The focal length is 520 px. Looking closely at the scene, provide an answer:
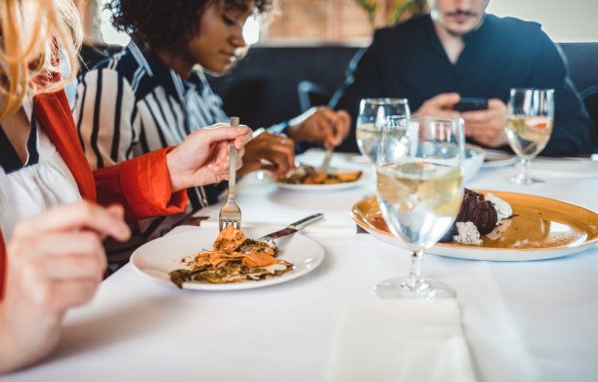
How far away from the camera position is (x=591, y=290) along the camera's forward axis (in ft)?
2.05

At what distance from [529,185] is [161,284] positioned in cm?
94

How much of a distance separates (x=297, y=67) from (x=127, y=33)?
88.6 inches

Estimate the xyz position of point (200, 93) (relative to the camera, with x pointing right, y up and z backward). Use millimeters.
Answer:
(-365, 364, -1952)

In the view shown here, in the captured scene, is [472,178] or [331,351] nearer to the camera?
[331,351]

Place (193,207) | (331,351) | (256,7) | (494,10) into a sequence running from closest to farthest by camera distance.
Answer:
(331,351) < (193,207) < (256,7) < (494,10)

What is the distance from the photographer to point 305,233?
2.85ft

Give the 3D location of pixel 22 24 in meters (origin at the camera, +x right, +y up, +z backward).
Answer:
(-0.39, 0.23, -0.74)

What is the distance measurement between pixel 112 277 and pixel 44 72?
47cm

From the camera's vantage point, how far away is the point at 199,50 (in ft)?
5.36

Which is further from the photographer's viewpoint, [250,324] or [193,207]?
[193,207]

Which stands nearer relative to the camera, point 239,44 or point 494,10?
point 239,44

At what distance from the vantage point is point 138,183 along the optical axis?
3.37 feet

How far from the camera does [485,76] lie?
2.59 meters

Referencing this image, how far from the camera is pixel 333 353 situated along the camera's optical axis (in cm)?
47

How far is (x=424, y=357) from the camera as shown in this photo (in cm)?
47

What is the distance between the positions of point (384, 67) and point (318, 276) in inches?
90.6

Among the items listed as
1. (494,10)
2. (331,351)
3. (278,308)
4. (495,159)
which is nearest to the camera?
(331,351)

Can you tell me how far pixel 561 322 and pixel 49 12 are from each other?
64 centimetres

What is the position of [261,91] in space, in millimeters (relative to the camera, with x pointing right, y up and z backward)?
(-273, 723, -3803)

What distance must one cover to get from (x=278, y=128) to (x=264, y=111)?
2.07 metres

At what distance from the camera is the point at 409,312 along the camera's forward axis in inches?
21.7

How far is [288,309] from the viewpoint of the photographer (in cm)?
58
